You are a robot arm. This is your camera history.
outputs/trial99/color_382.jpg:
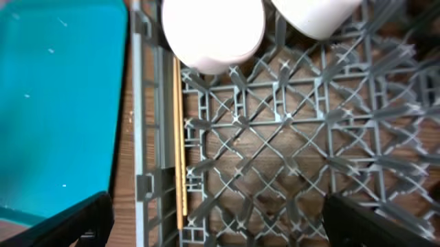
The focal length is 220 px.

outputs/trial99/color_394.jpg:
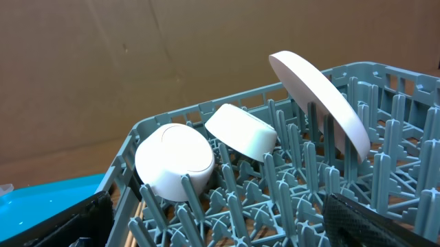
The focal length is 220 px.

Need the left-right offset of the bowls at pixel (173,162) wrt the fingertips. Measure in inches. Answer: left 2.3 inches
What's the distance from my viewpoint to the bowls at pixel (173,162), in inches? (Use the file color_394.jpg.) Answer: approximately 11.4 inches
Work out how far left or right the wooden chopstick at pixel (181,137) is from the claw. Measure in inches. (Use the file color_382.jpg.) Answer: left 2.1 inches
